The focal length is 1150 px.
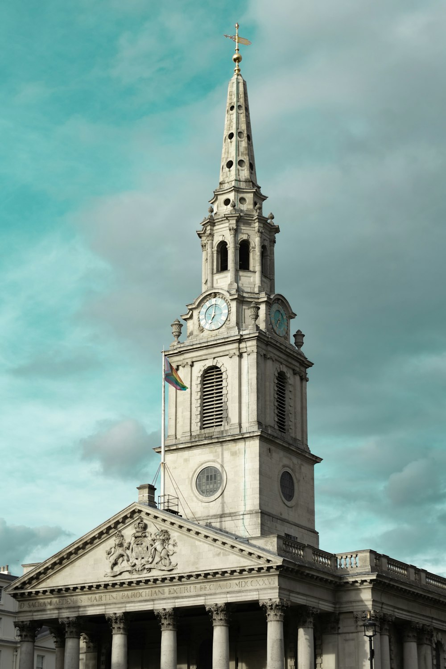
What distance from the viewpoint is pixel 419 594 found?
219 ft

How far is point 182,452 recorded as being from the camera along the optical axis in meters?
73.1

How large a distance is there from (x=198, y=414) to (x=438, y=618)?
19.4 metres

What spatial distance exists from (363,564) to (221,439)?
12.8 meters

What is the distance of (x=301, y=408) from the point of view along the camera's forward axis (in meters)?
76.4

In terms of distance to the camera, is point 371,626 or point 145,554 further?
point 145,554

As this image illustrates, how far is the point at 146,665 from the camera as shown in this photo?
69250 mm

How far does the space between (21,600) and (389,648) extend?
21.5 meters

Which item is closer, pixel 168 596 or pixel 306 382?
pixel 168 596

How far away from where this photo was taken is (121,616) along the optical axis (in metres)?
63.3

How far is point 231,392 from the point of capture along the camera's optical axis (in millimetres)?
72812

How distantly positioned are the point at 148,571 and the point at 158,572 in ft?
2.47

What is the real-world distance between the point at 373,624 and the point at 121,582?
56.7ft

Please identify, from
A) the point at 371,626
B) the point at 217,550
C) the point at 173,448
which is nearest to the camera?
the point at 371,626

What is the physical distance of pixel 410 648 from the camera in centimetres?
6625

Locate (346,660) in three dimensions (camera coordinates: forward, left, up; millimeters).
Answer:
(62250, -6663, -17628)

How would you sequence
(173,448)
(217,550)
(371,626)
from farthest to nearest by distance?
(173,448) > (217,550) > (371,626)

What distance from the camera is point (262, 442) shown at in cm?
7038

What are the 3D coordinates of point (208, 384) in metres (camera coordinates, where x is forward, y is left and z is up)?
(74.50, 0.94, -3.22)

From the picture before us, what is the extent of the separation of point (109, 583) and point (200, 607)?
548cm

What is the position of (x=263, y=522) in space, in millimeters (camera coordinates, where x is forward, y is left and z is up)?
(68250, -2391, -11110)

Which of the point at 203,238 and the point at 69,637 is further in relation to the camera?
the point at 203,238

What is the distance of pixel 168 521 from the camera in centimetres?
6316
